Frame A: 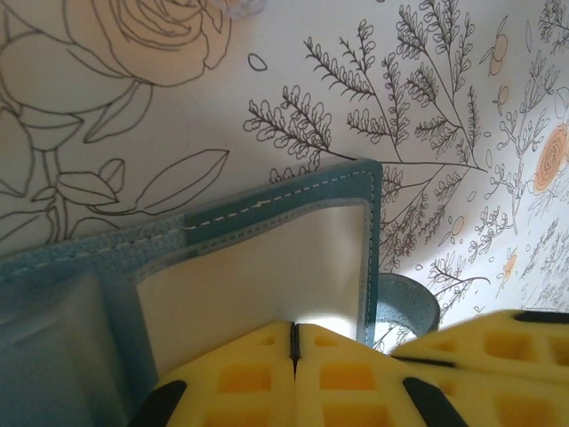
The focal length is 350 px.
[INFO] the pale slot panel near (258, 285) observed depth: 8 cm
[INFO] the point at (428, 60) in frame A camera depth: 10 cm
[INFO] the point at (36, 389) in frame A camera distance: 5 cm
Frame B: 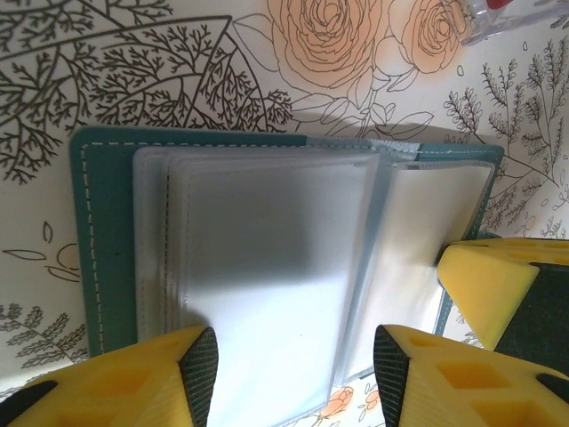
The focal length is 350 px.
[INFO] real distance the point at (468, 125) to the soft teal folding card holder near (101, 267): 14 cm
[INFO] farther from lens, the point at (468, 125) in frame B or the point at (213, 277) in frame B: the point at (468, 125) in frame B
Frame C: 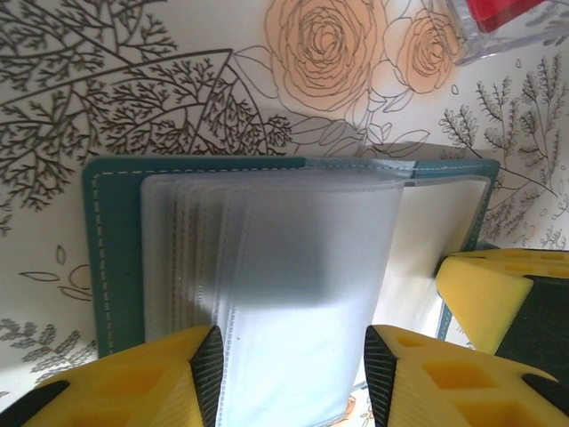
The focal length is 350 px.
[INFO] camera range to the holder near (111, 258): 9 cm
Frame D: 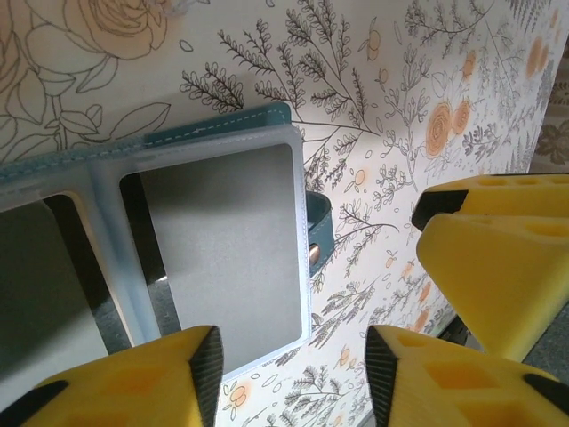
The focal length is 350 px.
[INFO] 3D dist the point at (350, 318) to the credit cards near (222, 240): 16 cm
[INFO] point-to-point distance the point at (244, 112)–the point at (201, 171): 4 cm
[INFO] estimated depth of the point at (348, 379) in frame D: 27 cm
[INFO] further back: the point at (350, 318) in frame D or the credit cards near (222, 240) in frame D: the point at (350, 318) in frame D
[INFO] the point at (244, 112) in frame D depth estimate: 13 cm
